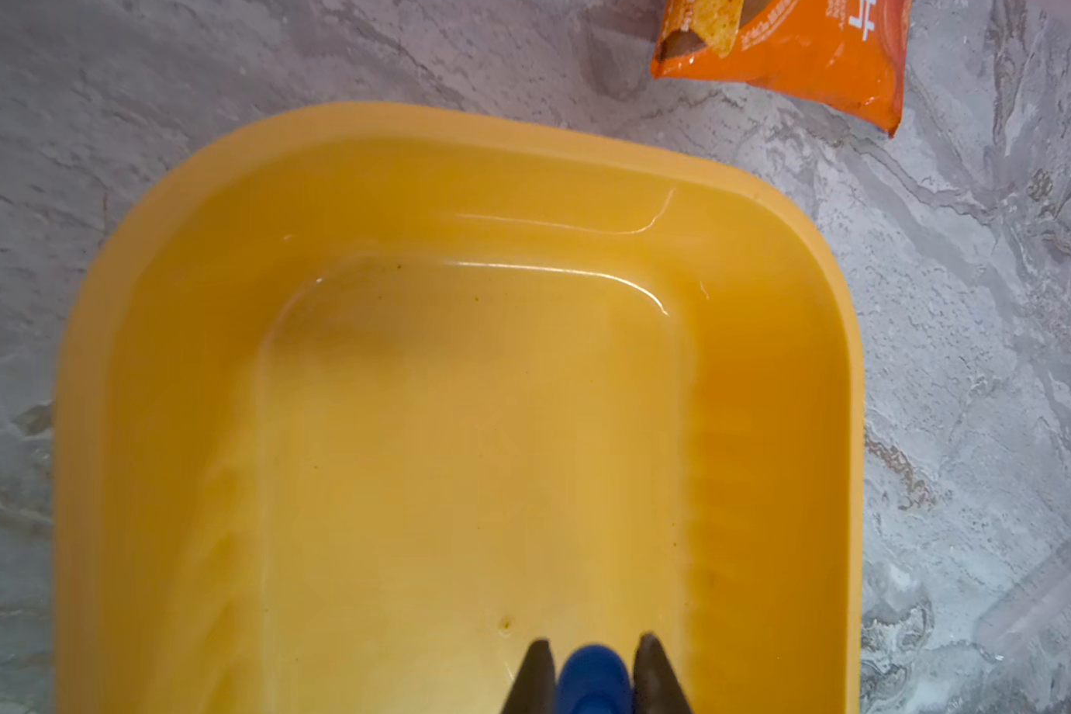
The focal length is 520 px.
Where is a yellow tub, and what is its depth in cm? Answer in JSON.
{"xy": [464, 391], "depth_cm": 15.7}
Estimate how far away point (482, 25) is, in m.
0.161
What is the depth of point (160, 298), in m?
0.083
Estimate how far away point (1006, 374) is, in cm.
28.3
